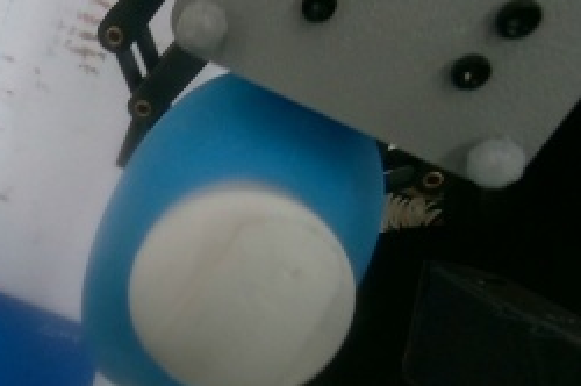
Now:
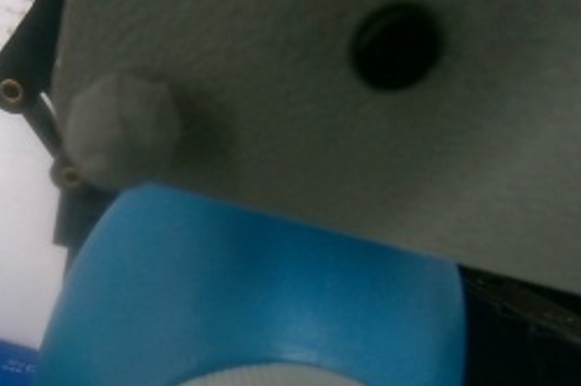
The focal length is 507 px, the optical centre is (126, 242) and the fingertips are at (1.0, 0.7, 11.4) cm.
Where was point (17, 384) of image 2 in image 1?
[52, 346]
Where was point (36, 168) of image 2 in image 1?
[90, 143]
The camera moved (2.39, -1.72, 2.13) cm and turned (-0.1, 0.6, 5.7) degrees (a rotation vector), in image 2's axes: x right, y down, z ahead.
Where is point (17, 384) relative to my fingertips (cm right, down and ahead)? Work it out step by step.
In image 1: (52, 346)
Lens distortion: small
Corrected for the turn = (52, 346) rotated by (0.1, -0.6, -5.7) degrees = (57, 352)
Parallax in x = 57 − 17 = 40 px
Pixels from centre = 57 − 126 = -69 px
Depth = (focal length × move right − pixels from centre × move ahead) / parallax = (507 × 2.39 − (-69) × 2.13) / 40 = (1211.73 − (-146.97)) / 40 = 1358.7 / 40 = 34.0 cm
Right of the camera = (x − centre x) × depth / focal length = (17 − 126) × 34.0 / 507 = -7.3 cm
Down from the camera = (y − centre y) × depth / focal length = (384 − 242) × 34.0 / 507 = 9.5 cm
Offset = (right, down, depth) − fingertips = (-7.3, 9.5, 34.0) − (1.0, 0.7, 11.4) = (-8.3, 8.8, 22.6) cm
Between the fingers? no
